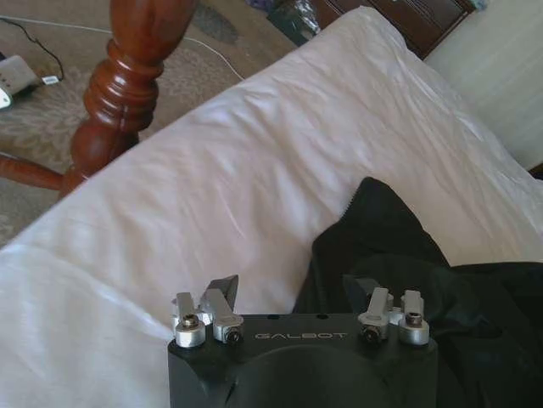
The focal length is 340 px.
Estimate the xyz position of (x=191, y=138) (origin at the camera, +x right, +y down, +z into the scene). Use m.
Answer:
(-0.077, -0.066, 0.313)

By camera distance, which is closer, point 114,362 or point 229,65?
point 114,362

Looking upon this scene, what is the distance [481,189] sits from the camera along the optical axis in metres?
0.762

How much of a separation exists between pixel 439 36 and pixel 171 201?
2.842m

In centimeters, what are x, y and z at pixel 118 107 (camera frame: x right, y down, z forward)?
(-22.9, -14.9, 49.1)

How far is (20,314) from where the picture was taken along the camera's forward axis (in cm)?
15.9

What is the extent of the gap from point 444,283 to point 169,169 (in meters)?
0.243

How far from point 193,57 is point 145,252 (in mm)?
1582

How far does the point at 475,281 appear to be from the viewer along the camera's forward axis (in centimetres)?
36.8

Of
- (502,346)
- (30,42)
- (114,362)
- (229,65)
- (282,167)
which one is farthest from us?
(229,65)

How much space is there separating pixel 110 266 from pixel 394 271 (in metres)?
0.214

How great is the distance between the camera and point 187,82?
1.432 m

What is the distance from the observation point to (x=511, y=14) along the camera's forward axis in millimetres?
2618

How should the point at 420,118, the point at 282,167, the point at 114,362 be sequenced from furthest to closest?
the point at 420,118 → the point at 282,167 → the point at 114,362

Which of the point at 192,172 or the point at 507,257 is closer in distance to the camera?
the point at 192,172

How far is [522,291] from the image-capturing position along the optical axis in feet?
1.334

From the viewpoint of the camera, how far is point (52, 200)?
2.685 ft

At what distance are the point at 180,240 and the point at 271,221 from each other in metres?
0.090

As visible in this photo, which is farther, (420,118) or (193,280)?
(420,118)

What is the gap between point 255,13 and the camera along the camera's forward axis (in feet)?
7.741

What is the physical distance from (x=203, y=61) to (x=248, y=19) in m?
0.860

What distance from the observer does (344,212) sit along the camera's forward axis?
0.371m

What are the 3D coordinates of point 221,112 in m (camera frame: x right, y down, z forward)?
(-0.058, -0.106, 0.372)
